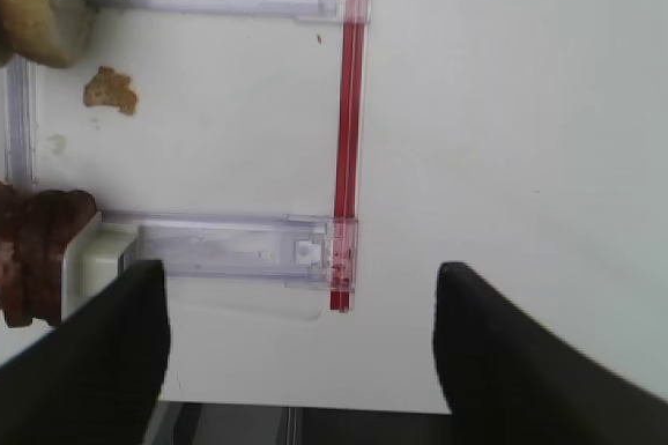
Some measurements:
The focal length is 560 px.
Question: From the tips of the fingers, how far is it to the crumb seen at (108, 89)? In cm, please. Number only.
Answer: 19.7

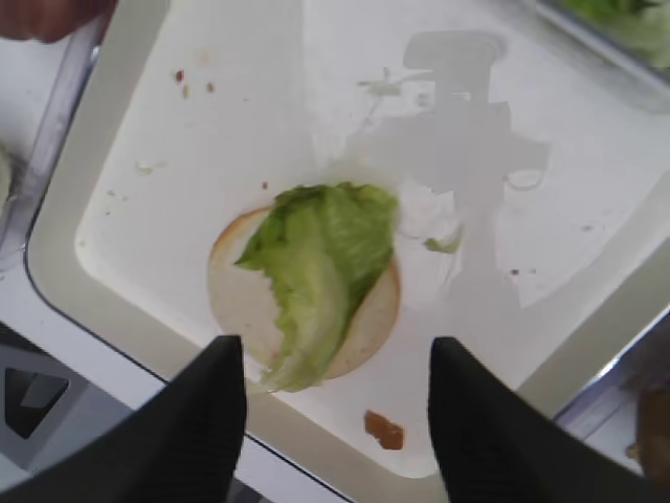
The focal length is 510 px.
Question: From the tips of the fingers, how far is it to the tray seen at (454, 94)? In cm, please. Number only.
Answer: 14.0

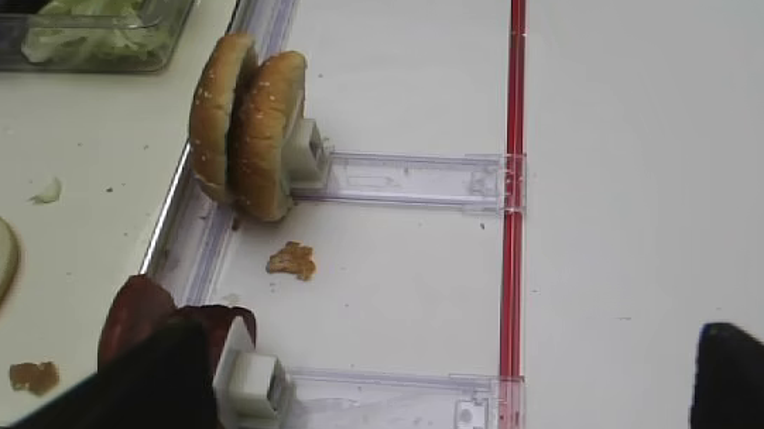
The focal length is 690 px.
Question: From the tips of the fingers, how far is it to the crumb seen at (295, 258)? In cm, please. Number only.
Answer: 26.8

